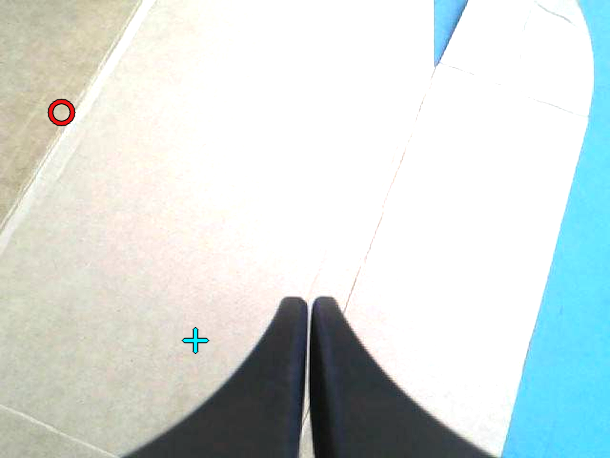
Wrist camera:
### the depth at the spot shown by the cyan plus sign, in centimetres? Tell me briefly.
24.7cm.

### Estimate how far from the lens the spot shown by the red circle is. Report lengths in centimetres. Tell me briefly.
It's about 27.9cm away.

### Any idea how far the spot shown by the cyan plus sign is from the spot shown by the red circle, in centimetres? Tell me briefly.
Straight line: 15.5cm.

